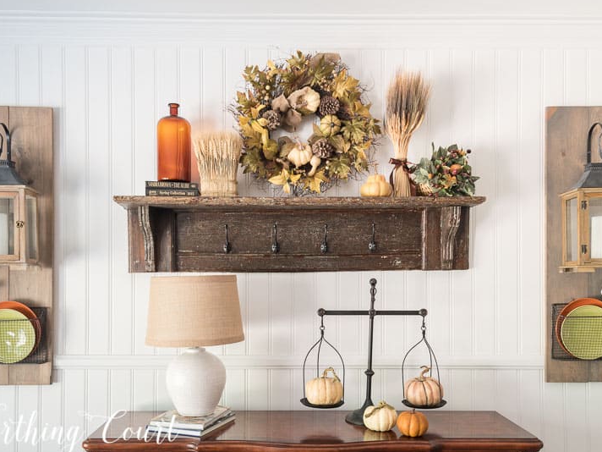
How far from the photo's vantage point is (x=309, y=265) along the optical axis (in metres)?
2.45

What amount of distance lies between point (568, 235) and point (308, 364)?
4.02 ft

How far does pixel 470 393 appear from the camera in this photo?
8.09 ft

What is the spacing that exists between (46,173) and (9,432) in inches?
44.2

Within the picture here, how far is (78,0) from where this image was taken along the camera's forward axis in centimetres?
231

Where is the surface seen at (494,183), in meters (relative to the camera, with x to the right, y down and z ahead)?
(0.86, -0.19, 2.49)

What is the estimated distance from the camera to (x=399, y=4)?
7.72 ft

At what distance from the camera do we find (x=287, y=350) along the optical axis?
8.10ft

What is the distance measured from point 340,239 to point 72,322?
1.22m

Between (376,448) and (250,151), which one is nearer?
(376,448)

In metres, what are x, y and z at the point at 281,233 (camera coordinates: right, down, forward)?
(-0.09, 0.03, 2.44)

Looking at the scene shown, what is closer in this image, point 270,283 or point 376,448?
point 376,448

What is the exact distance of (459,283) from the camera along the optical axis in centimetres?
248

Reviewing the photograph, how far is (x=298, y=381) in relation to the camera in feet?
8.08

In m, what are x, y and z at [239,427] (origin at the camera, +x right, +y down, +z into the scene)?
(-0.24, 0.77, 2.16)

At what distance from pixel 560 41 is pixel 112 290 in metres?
2.26

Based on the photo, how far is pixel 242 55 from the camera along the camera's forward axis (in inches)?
97.9

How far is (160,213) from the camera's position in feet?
7.85

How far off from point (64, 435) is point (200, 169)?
1.30 metres

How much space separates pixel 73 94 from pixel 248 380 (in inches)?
57.9
